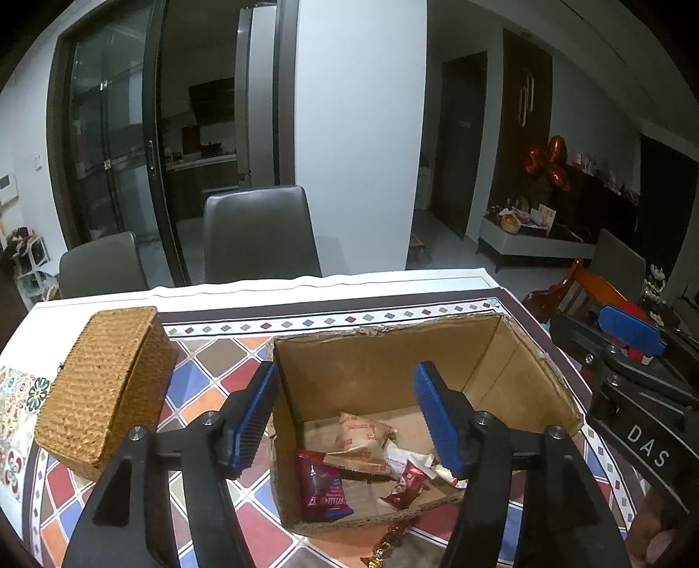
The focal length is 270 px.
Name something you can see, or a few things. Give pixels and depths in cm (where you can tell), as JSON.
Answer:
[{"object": "red packet", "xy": [323, 490], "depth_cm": 19.8}, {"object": "open cardboard box", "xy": [385, 350], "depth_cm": 23.8}, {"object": "gold-wrapped candy", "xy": [387, 546]}, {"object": "small red candy", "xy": [409, 481], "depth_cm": 20.8}, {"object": "woven wicker box", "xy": [105, 385]}]

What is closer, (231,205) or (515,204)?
(231,205)

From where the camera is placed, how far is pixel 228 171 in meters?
2.739

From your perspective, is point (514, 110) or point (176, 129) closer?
point (514, 110)

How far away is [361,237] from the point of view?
1.367 metres

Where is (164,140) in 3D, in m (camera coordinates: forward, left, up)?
(2.510, 2.411, 2.091)

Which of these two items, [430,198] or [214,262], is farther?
[430,198]

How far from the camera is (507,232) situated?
1914 millimetres

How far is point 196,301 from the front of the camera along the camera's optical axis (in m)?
0.495

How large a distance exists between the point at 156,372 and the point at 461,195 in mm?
3052

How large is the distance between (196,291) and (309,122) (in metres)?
0.897

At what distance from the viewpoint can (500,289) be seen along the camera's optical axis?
563 mm

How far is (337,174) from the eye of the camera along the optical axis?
1152 mm

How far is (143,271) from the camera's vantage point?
1.937ft

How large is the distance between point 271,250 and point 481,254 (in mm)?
2192

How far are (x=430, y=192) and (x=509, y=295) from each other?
3163mm

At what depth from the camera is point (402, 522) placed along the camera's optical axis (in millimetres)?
198

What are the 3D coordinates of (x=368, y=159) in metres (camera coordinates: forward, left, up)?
(1.132, -0.106, 0.639)
